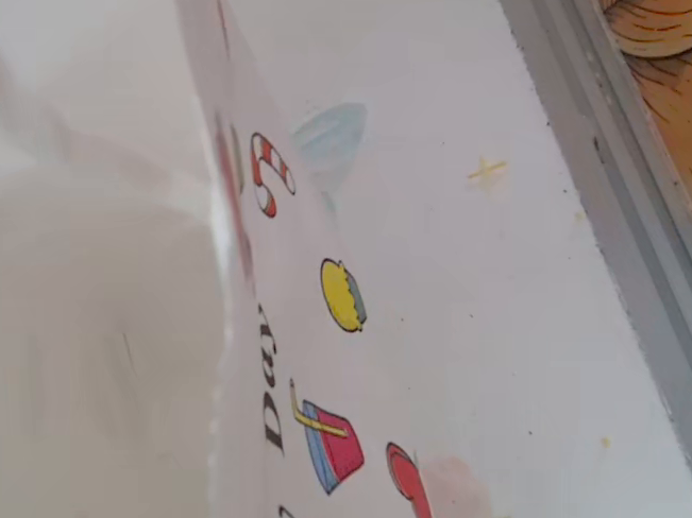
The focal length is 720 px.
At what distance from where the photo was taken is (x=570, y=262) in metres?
0.40

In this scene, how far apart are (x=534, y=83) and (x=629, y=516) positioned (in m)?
0.23

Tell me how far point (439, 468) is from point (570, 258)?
0.432 ft

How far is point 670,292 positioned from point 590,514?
13.3 centimetres

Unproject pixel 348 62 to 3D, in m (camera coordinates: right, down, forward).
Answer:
(-0.002, -0.109, 0.439)

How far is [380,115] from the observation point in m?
0.43

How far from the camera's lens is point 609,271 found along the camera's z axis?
404 millimetres

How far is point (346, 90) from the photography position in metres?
0.43

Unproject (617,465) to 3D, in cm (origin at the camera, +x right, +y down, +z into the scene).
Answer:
(12.9, 9.6, 36.5)

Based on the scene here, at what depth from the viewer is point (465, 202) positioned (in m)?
0.41

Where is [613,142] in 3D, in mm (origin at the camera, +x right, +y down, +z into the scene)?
(158, -64, 461)

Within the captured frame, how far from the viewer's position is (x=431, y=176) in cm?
41.5

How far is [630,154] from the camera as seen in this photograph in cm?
46.5

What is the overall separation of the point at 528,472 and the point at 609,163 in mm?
186

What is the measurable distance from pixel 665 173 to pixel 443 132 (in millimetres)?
157

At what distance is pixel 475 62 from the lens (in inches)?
17.63

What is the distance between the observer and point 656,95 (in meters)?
0.50
